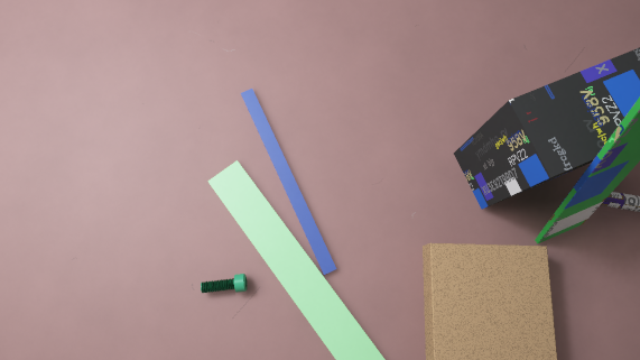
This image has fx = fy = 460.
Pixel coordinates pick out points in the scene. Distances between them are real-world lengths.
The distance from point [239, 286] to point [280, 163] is 4.6 inches.
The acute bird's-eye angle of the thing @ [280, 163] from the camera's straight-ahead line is 27°.
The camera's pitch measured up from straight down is 13°.
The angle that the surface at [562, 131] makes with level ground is 0°.
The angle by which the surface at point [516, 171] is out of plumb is 0°.
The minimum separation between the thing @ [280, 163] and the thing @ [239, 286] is 2.5 inches.
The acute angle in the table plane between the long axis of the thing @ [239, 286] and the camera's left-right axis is 7°.
